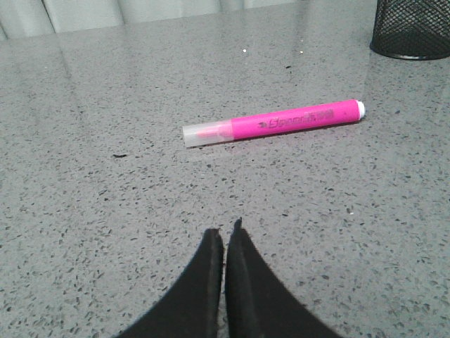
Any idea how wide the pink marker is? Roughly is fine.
15mm.
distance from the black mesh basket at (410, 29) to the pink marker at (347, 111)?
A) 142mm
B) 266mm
A
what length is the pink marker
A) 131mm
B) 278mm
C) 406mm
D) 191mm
A
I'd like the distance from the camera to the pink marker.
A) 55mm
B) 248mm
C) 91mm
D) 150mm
B
